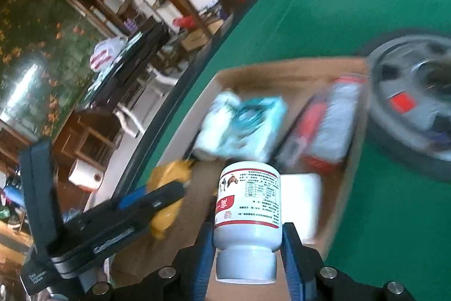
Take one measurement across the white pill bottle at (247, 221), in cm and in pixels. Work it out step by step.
Physical span ≈ 3.4 cm
Endpoints: (214, 220), (281, 224)
Apparent span = √((281 - 214)² + (224 - 220)²) = 67 px
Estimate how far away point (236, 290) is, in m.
0.166
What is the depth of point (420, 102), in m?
0.156
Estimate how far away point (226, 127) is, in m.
0.234
